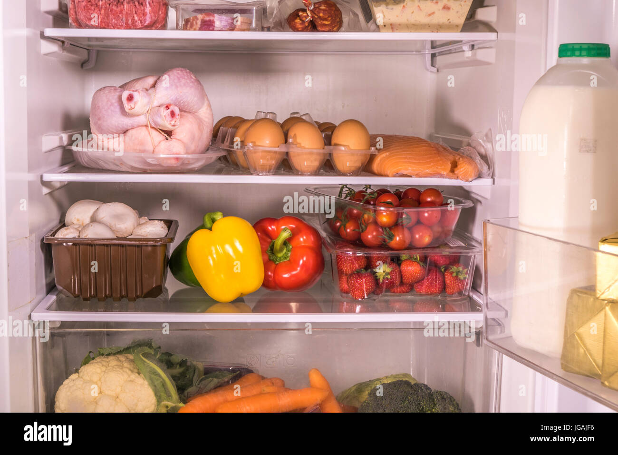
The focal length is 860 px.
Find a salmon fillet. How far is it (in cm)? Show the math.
Pixel: (419, 159)
Edge pixels: (372, 155), (478, 169)
Span in pixels = sqrt((478 - 372)^2 + (169 - 155)^2) = 107 px
Physical span ≈ 12.1 cm
Depth = focal length * physical span / span in pixels = 860 * 12.1 / 107 = 97.3 cm
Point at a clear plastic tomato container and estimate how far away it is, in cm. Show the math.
Pixel: (385, 218)
Edge pixels: (319, 212), (455, 226)
Span in pixels = sqrt((455 - 319)^2 + (226 - 212)^2) = 137 px
Physical span ≈ 15.3 cm
Depth = focal length * physical span / span in pixels = 860 * 15.3 / 137 = 96.0 cm
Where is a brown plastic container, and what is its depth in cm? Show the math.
Pixel: (112, 265)
Edge pixels: (54, 267), (167, 263)
Span in pixels = sqrt((167 - 54)^2 + (267 - 263)^2) = 113 px
Physical span ≈ 12.6 cm
Depth = focal length * physical span / span in pixels = 860 * 12.6 / 113 = 95.9 cm
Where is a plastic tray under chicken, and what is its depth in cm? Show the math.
Pixel: (144, 161)
Edge pixels: (74, 158), (223, 154)
Span in pixels = sqrt((223 - 74)^2 + (158 - 154)^2) = 149 px
Physical span ≈ 16.7 cm
Depth = focal length * physical span / span in pixels = 860 * 16.7 / 149 = 96.4 cm
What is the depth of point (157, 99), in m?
0.962
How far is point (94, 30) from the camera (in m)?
0.929
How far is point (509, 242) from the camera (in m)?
0.748
